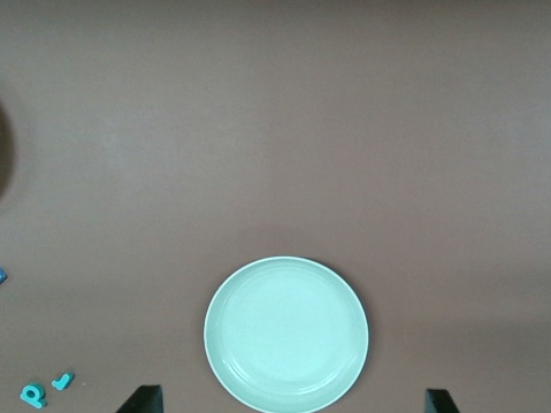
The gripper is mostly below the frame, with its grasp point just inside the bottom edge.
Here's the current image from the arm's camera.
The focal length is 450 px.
Sideways adjustment for the pale green plate at (x=284, y=323)?
[A] 3.9 centimeters left
[B] 3.9 centimeters right
-> [A]
what is distance of the pale green plate at (x=284, y=323) to the camera
[A] 55.6 centimeters
[B] 37.9 centimeters
[C] 25.8 centimeters
[D] 17.6 centimeters
-> [A]
